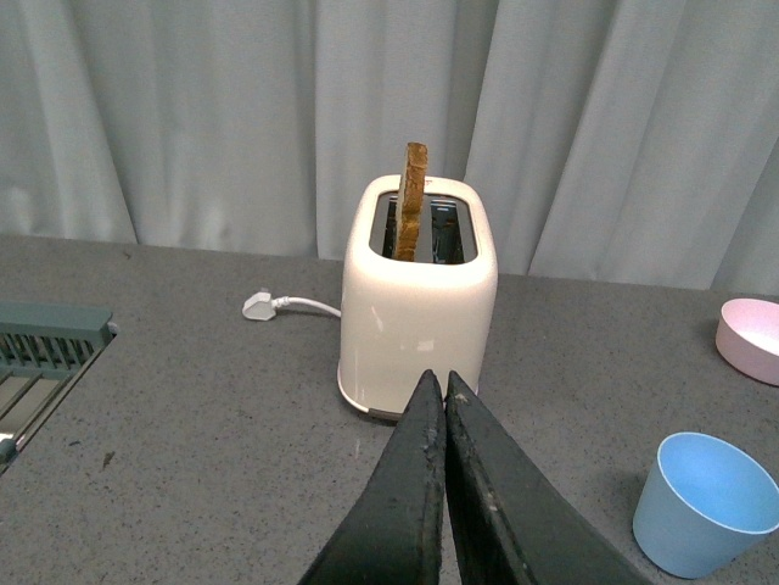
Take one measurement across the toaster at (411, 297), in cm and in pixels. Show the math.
True span ~ 12.5 cm
Edge pixels: (342, 293), (493, 303)
Apparent span = sqrt((493 - 342)**2 + (303 - 293)**2) = 151 px
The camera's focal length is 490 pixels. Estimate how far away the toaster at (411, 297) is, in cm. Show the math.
Distance = focal length * true span / apparent span = 490 * 12.5 / 151 = 40.6 cm
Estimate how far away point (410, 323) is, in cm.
38.8
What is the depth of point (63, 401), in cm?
46.1
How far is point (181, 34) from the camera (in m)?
0.570
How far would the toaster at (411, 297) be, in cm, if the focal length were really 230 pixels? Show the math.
Distance = focal length * true span / apparent span = 230 * 12.5 / 151 = 19.0 cm
